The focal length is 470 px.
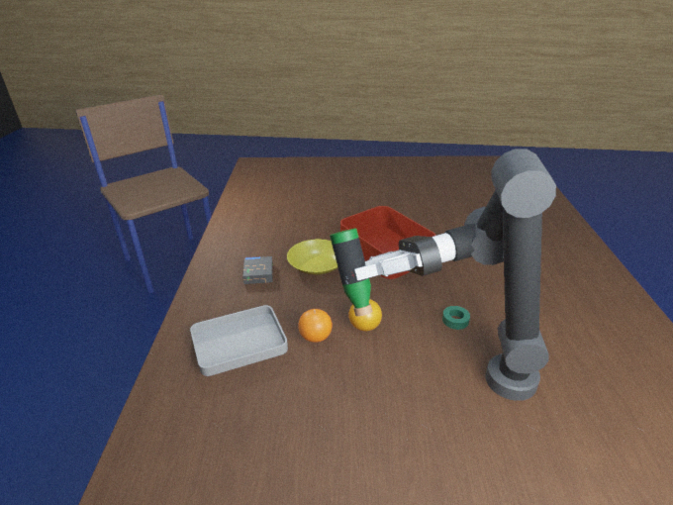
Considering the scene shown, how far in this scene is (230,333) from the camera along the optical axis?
3.351ft

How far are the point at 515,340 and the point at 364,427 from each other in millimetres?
302

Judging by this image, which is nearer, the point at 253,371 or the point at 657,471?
the point at 657,471

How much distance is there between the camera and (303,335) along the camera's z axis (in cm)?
97.6

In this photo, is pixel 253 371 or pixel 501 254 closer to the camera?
pixel 501 254

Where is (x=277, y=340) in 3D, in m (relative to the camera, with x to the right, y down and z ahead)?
(-0.126, 0.187, 1.002)

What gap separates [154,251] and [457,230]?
2.358 meters

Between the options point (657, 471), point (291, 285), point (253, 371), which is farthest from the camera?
point (291, 285)

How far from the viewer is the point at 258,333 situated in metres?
1.021

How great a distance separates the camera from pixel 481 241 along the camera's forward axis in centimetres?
78.4

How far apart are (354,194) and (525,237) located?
0.927 meters

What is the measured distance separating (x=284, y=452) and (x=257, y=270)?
1.648 feet

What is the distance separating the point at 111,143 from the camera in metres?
2.392

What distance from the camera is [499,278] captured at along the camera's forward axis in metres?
1.184

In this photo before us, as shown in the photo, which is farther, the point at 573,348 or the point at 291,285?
the point at 291,285

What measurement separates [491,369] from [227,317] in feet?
1.840

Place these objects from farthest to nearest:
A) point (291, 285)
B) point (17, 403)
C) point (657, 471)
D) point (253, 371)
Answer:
point (17, 403) > point (291, 285) > point (253, 371) > point (657, 471)

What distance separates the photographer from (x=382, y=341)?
3.285 ft

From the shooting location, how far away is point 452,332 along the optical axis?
1023 mm

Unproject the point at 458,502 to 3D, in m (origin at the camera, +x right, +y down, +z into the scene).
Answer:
(0.186, 0.380, 0.707)

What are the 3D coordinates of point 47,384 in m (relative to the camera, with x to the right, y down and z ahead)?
(-1.201, 0.549, 1.937)

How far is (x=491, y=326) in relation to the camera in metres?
1.037

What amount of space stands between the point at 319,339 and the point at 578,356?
529 mm
